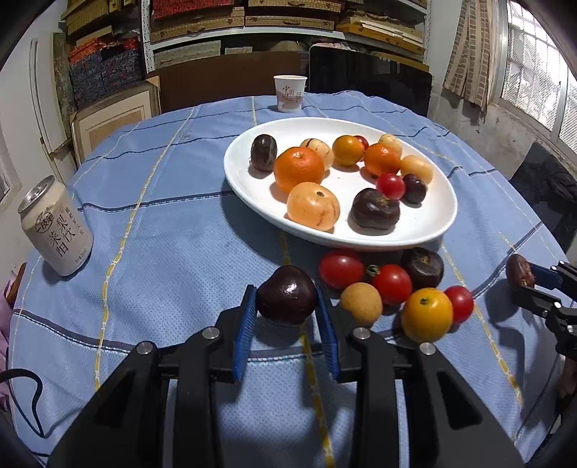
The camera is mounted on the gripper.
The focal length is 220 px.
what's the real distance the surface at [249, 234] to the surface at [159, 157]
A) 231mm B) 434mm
A) 231mm
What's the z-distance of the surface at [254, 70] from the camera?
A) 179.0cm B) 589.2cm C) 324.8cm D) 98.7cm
D) 98.7cm
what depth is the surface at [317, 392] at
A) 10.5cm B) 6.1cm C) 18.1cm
A) 10.5cm
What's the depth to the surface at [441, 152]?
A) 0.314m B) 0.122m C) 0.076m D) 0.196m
A) 0.314m
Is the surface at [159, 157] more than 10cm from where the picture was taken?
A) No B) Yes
B) Yes
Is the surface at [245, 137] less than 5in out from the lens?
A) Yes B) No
B) No
